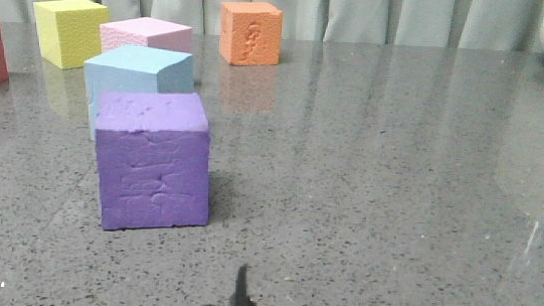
Query: Taking image rows numbered from the bottom, is the row of the blue block @ 132,68 minus the row of the purple cube @ 152,136 positive or negative?
Result: positive
Query: If the blue block @ 132,68 and the orange cube @ 249,25 swapped places, which way would the orange cube @ 249,25 have to move across the image, left or right?
Result: left
Query: If you rotated this photo by 180 degrees, would the purple cube @ 152,136 be the higher of the two, compared with the orange cube @ 249,25?
Result: yes
Query: To help a person at the camera spot the orange cube @ 249,25, should I tell them it's right or left of the purple cube @ 152,136?
Result: right
Query: If this photo were printed mirror-reversed across a two-page spread, which page would the purple cube @ 152,136 be on, right or left?
Result: right
Query: If the robot kept only the left half of the image, would the blue block @ 132,68 still be visible?
Result: yes
